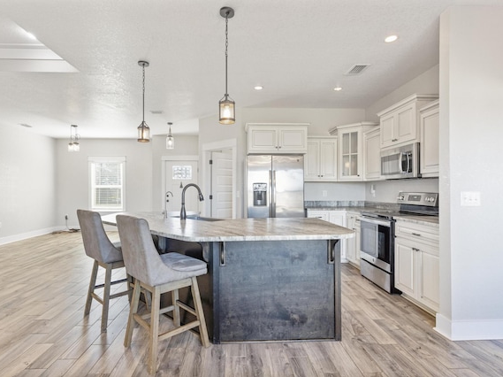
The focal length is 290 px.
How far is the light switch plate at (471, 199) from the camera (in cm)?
231.8
